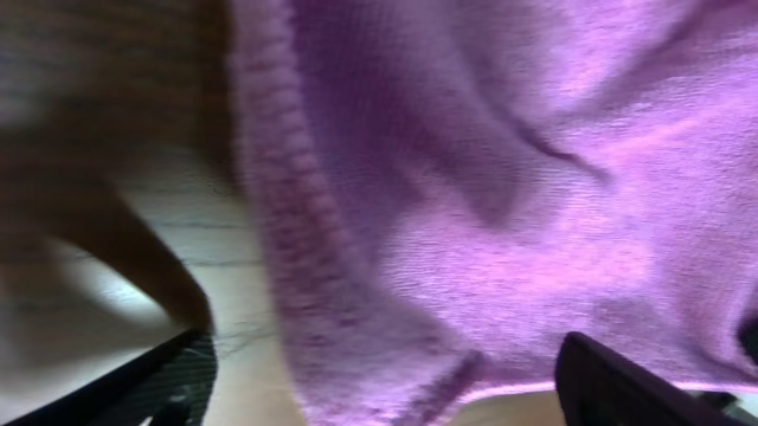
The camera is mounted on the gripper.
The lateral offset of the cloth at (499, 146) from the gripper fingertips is 0.035 metres to the right.
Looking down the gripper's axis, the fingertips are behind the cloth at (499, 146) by 0.040 metres.
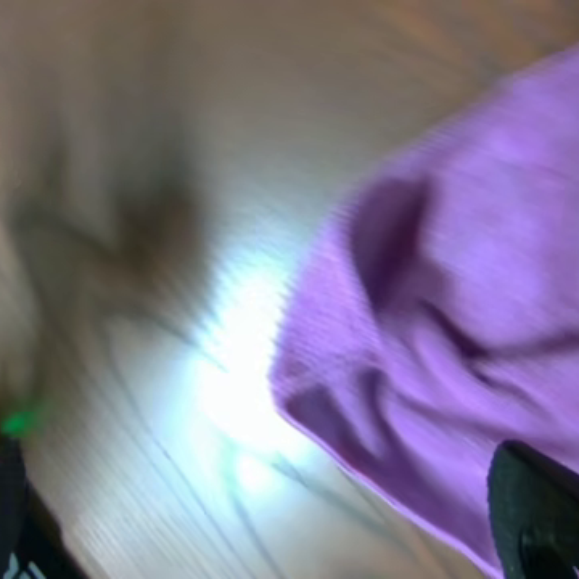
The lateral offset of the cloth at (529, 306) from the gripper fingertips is 0.114 metres to the right.
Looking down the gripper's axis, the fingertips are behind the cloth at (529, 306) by 0.120 metres.
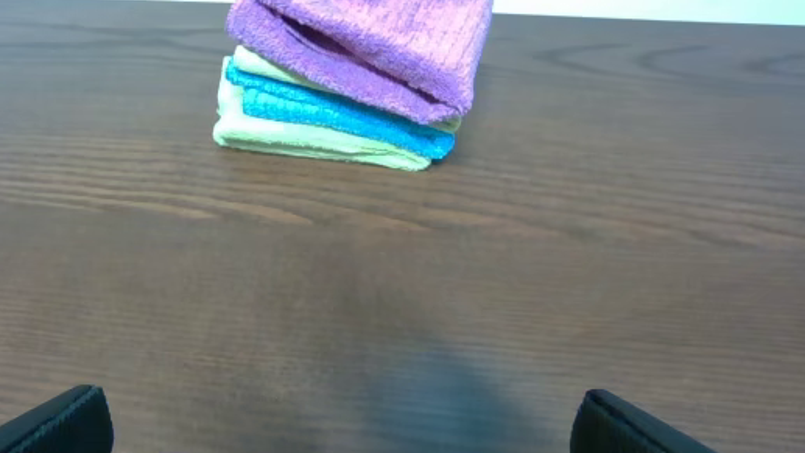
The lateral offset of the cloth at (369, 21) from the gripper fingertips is 0.020 metres to the right.
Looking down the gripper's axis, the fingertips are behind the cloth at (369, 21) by 0.261 metres.
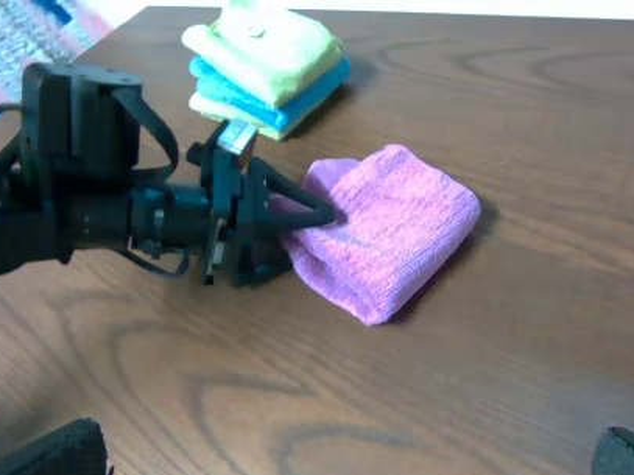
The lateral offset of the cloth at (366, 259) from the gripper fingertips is 0.014 metres to the right.
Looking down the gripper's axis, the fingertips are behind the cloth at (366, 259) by 0.288 metres.
